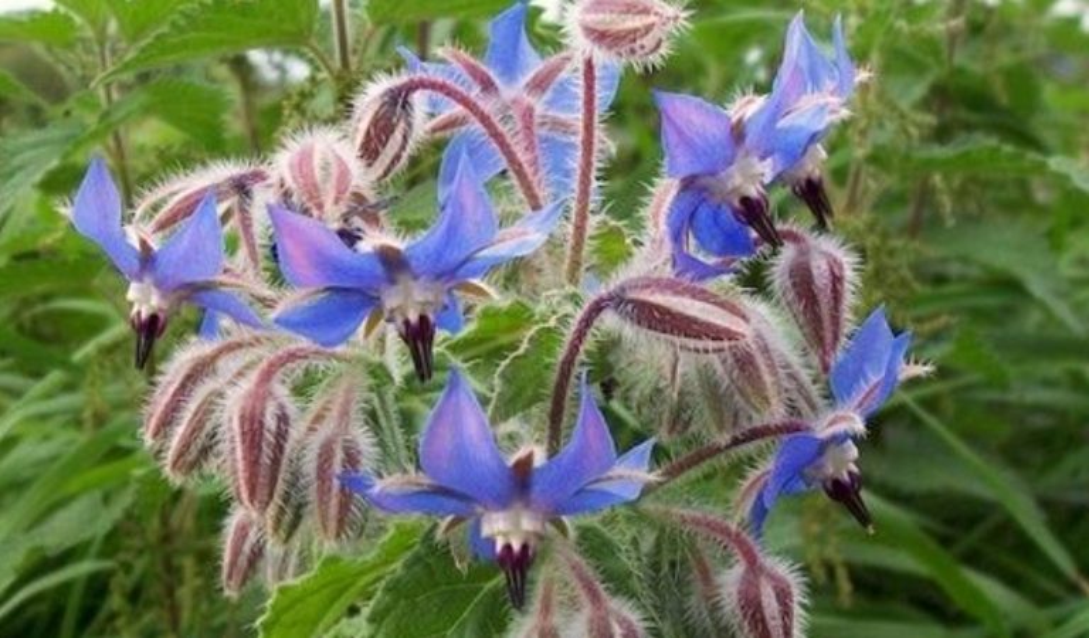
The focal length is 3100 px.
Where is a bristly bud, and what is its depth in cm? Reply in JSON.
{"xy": [336, 461], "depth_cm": 26.5}
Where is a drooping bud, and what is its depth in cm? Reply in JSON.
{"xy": [816, 289], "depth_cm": 27.5}
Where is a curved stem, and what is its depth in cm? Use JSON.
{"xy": [583, 172], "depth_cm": 27.4}
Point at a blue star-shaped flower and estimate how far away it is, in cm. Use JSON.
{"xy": [508, 485], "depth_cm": 25.3}
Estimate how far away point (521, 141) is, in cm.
28.2
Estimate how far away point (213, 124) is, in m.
0.363
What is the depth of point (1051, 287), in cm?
40.5
